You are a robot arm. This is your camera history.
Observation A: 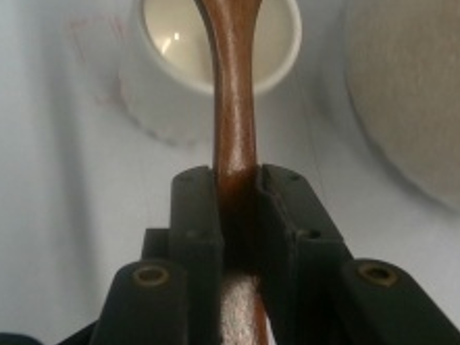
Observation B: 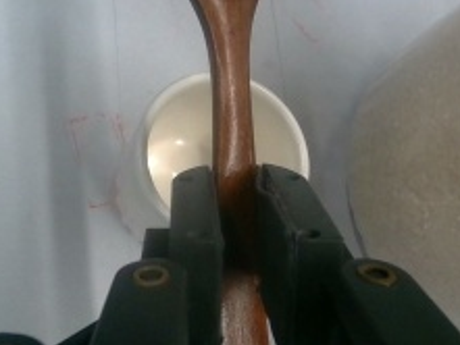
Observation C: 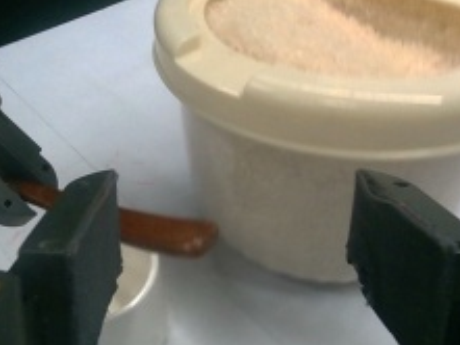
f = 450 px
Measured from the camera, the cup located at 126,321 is 7.9 inches away.
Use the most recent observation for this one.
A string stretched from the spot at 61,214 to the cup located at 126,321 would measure 5.4 inches.
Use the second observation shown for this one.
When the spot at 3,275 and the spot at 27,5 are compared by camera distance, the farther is the spot at 27,5.
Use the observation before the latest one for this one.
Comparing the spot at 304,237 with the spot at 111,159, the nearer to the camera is the spot at 304,237.
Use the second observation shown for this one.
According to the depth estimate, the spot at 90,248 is 7.9 inches from the camera.
